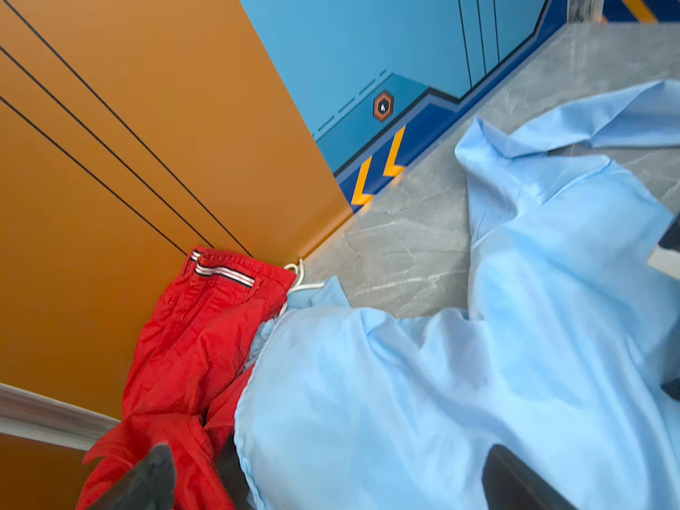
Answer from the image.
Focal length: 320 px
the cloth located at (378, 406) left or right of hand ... right
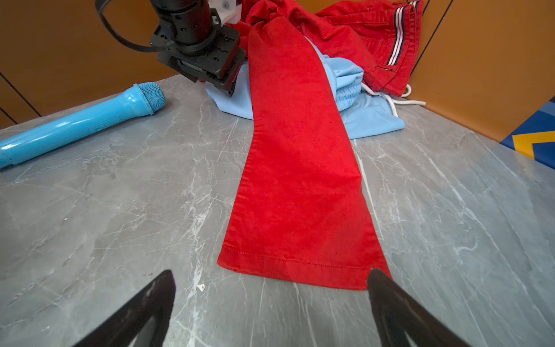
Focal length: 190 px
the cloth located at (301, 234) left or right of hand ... right
